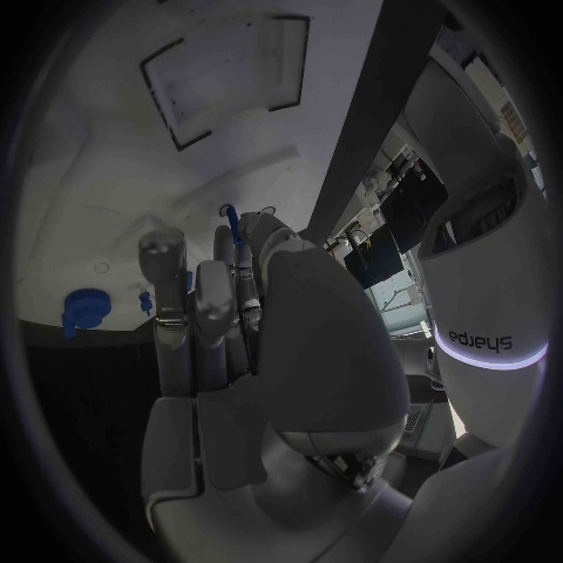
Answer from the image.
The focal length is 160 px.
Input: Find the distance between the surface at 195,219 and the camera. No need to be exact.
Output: approximately 116 mm
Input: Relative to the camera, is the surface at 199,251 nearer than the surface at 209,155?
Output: no
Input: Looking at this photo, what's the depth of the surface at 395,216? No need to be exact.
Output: approximately 930 mm
